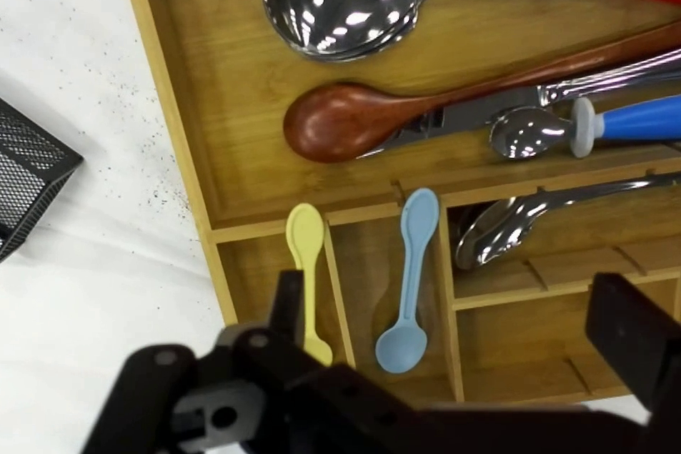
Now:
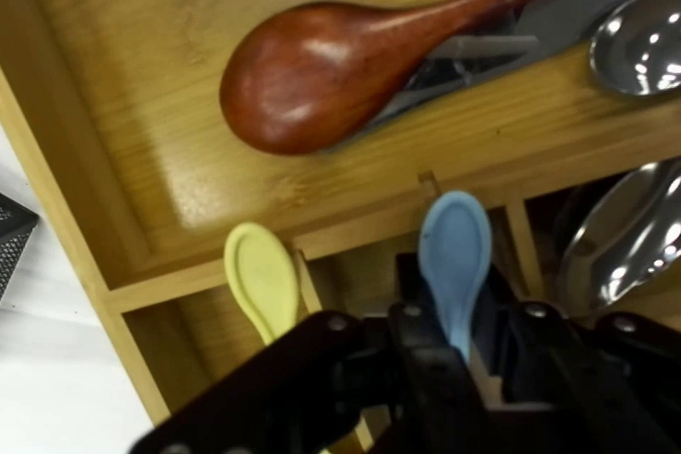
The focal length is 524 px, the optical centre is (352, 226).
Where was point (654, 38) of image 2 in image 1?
[521, 131]
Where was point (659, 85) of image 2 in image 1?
[520, 155]
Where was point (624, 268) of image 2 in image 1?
[490, 247]
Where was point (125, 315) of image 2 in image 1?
[217, 245]
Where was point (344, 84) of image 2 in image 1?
[361, 131]
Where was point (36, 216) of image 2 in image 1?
[82, 159]
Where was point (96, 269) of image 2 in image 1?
[206, 216]
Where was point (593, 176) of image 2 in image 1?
[481, 200]
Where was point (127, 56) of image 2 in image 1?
[229, 89]
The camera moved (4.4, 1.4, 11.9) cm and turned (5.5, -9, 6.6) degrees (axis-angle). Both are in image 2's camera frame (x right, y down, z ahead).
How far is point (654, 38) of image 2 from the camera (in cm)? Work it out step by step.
Match in image 1: (521, 131)
Lens distortion: small
Without the rotation = (521, 131) rotated by (-5.5, 9, -6.6) degrees = (604, 153)
Disparity in y = 153 − 38 = 115 px
Pixels from centre = 153 − 226 = -73 px
Depth = (focal length × move down − pixels from centre × move ahead) / disparity = (524 × 1.4 − (-73) × 11.9) / 115 = (733.6 − (-868.7)) / 115 = 1602.3 / 115 = 13.9 cm
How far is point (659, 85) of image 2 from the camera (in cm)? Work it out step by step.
Match in image 1: (520, 155)
Lens distortion: small
Without the rotation = (520, 155) rotated by (-5.5, 9, -6.6) degrees = (607, 178)
Disparity in y = 178 − 85 = 93 px
Pixels from centre = 178 − 226 = -48 px
Depth = (focal length × move down − pixels from centre × move ahead) / disparity = (524 × 1.4 − (-48) × 11.9) / 93 = (733.6 − (-571.2)) / 93 = 1304.8 / 93 = 14.0 cm
